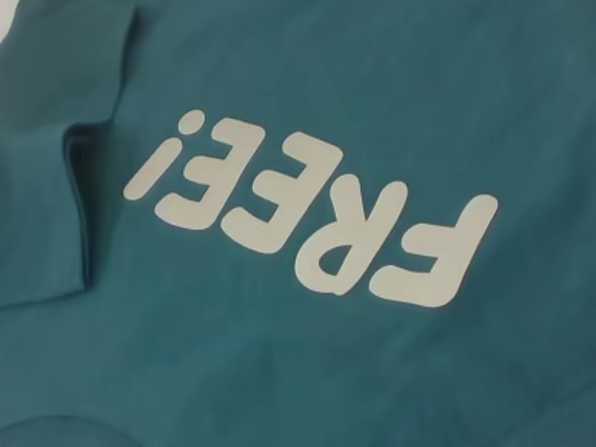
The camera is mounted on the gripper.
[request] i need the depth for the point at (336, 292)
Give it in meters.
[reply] 0.340
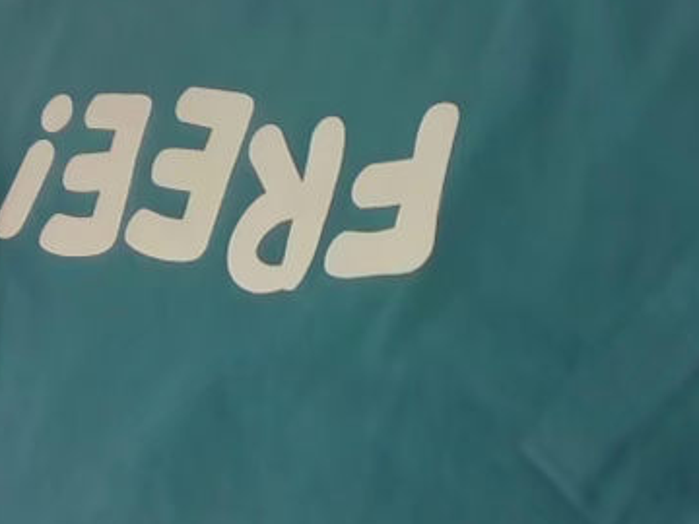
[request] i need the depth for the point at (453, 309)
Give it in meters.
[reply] 0.281
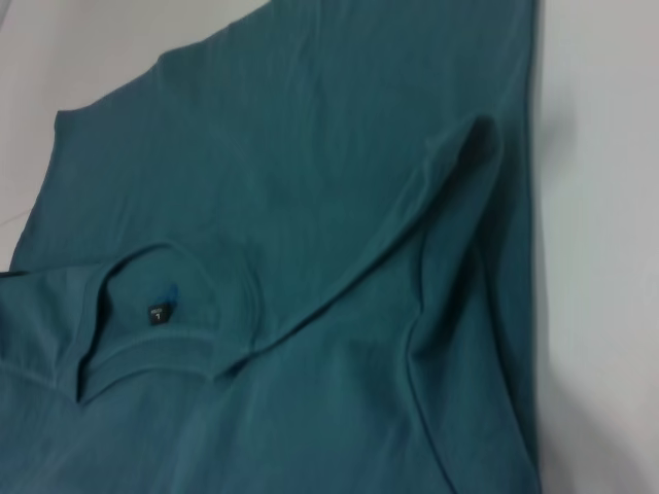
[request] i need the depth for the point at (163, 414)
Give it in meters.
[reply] 0.387
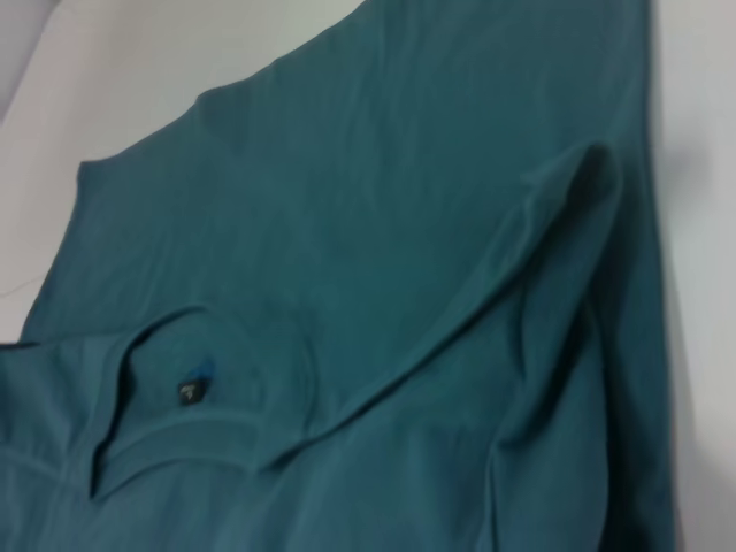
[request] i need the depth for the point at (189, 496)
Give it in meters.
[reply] 0.360
